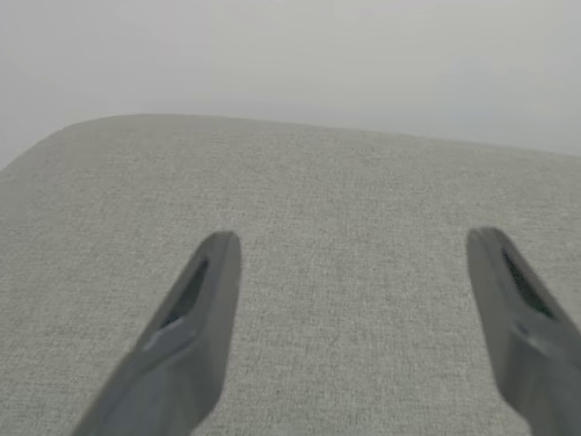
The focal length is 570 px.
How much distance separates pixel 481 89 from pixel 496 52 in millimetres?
44

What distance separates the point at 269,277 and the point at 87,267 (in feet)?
0.344

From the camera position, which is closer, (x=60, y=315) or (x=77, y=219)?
(x=60, y=315)

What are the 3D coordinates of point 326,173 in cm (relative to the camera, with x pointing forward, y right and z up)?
(42.0, 2.6, 3.3)

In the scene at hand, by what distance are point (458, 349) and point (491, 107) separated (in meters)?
0.391

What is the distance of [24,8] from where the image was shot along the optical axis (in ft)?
1.991

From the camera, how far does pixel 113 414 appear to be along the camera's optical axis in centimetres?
7.3

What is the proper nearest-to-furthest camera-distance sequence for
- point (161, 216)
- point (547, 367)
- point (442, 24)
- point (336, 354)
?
point (547, 367) → point (336, 354) → point (161, 216) → point (442, 24)

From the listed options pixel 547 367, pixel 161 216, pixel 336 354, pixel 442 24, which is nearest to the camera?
pixel 547 367

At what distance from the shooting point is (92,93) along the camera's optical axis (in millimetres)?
654

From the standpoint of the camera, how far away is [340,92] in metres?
0.612

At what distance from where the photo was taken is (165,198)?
399mm

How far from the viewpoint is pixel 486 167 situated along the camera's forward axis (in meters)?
0.424

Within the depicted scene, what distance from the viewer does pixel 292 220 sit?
1.223 feet

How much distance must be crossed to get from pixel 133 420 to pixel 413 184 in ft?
1.149

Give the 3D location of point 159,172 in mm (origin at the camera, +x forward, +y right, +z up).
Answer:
(429, -95, 34)

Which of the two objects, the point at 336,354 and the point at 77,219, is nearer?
the point at 336,354

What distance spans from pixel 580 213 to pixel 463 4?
0.270 m

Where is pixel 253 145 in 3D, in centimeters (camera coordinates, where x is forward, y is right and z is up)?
(46.0, -3.0, 5.8)

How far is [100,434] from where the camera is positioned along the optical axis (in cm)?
7.0

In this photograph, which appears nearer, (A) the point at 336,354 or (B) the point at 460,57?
(A) the point at 336,354

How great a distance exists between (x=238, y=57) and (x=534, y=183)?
340 mm

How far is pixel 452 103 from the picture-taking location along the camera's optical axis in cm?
60.3
